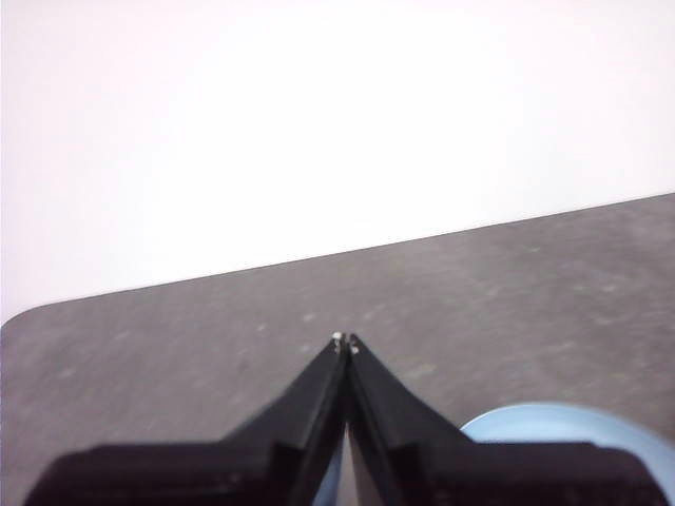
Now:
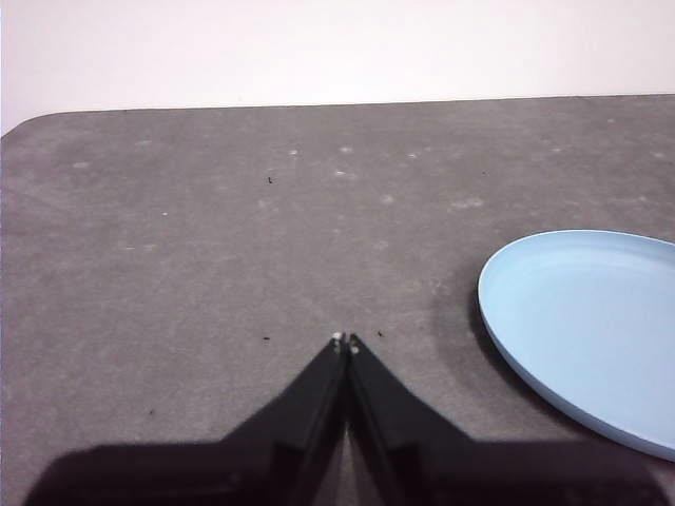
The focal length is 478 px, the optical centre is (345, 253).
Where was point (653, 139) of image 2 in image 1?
[572, 269]
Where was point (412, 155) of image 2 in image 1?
[367, 316]
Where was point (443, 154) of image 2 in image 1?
[394, 311]
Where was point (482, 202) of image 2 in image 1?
[433, 369]
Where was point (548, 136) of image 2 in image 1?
[483, 277]
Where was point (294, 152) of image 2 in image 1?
[262, 327]
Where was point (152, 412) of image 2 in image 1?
out of view
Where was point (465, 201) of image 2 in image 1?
[418, 369]
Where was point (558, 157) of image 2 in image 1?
[493, 302]
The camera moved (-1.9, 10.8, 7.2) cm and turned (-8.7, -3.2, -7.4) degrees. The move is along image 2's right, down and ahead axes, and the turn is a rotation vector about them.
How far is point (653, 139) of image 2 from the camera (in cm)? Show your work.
Same point in image 1: (572, 269)
Lens distortion: small
With the camera's turn undone = (572, 269) rotated by (8.7, 3.2, 7.4) degrees = (607, 228)
Disparity in y = 228 - 139 = 89 px
Pixels from centre = 228 - 253 = -25 px
Depth = (focal length * move down - pixels from centre * move ahead) / disparity = (478 * 10.8 - (-25) * 7.2) / 89 = (5162.4 - (-180)) / 89 = 5342.4 / 89 = 60.0 cm
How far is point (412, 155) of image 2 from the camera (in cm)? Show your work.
Same point in image 1: (367, 316)
Lens distortion: small
With the camera's turn undone = (367, 316) rotated by (8.7, 3.2, 7.4) degrees = (390, 247)
Disparity in y = 247 - 155 = 92 px
Pixels from centre = 247 - 253 = -6 px
Depth = (focal length * move down - pixels from centre * move ahead) / disparity = (478 * 10.8 - (-6) * 7.2) / 92 = (5162.4 - (-43.2)) / 92 = 5205.6 / 92 = 56.6 cm
